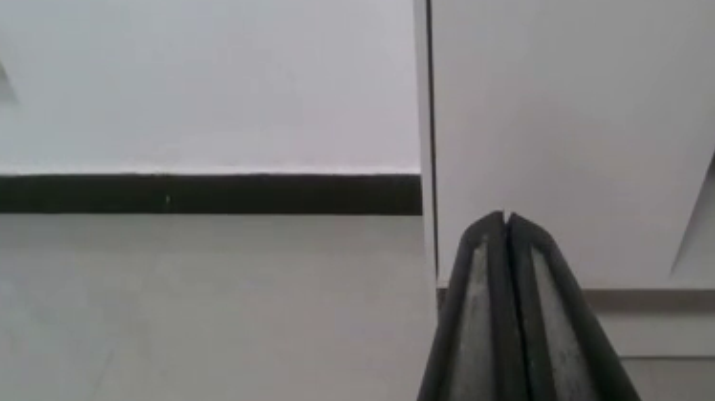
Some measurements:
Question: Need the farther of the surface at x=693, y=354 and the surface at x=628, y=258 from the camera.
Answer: the surface at x=693, y=354

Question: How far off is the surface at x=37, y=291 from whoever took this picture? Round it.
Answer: 79 centimeters

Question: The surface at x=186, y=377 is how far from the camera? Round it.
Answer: 68 centimeters

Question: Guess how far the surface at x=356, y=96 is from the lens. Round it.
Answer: 72 centimeters

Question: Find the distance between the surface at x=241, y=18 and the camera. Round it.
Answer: 69 centimeters

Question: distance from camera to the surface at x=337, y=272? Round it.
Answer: 75 centimeters

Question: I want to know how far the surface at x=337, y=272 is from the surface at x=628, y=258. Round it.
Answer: 35 centimeters

